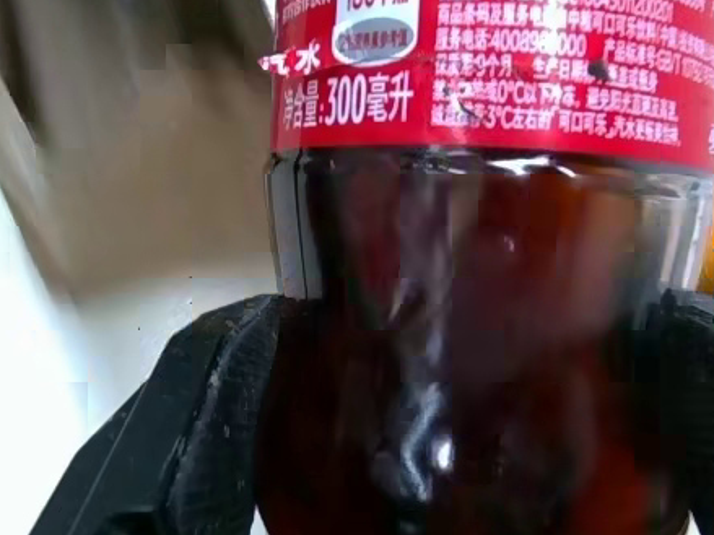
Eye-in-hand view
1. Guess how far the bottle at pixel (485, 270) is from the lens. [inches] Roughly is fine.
approx. 3 in
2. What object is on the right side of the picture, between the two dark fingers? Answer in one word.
Bottle
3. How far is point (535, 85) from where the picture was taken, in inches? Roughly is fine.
approx. 3 in
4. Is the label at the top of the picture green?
No, it is red.
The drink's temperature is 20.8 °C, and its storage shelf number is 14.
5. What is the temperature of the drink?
The drink's temperature is 20.8 °C.
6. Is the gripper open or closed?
The gripper is partly open, with its fingers on either side of an object.
